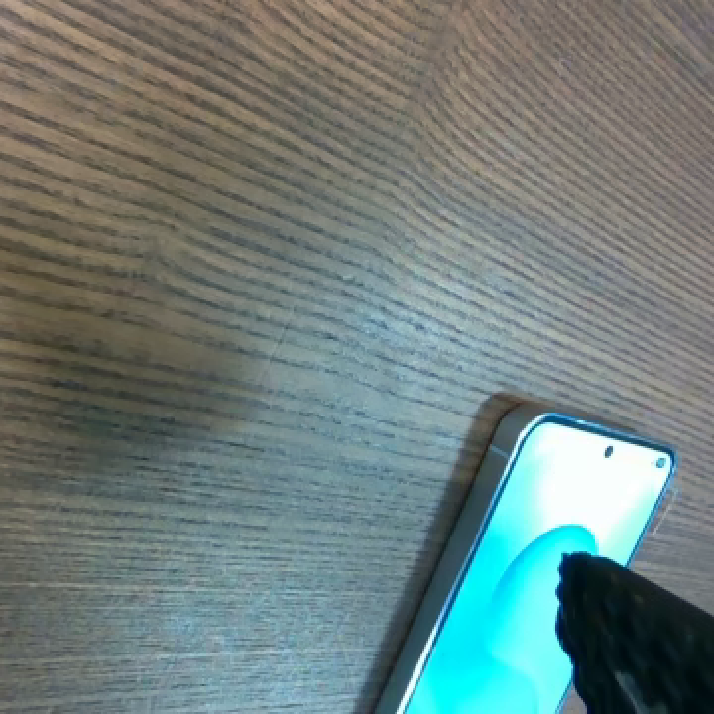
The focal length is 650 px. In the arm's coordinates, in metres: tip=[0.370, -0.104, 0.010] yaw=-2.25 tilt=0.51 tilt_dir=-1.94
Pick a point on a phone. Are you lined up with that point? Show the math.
Phone: pixel (572, 482)
Going straight down, the gripper lands at: (201, 507)
Offset right in the picture ≈ 0.094 m
Offset up in the picture ≈ -0.016 m (measured in the arm's xy plane; from this camera angle, the point appears above the landing spot)
Picture right, in the arm's axes = (cos(yaw), sin(yaw)) = (cos(-2.25), sin(-2.25)) = (-0.628, -0.778)
Picture up, in the arm's axes = (-sin(yaw), cos(yaw)) = (0.778, -0.628)
Move = offset right * picture right + offset up * picture up = 0.094 * (-0.628, -0.778) + (-0.016) * (0.778, -0.628) = (-0.071, -0.063) m
Target = tip + move = (0.370, -0.104) + (-0.071, -0.063) = (0.299, -0.167) m
Length of the move = sqrt((-0.071)^2 + (-0.063)^2) = 0.095 m
Lined up (within 0.02 m)? 0.095 >= 0.02, so no
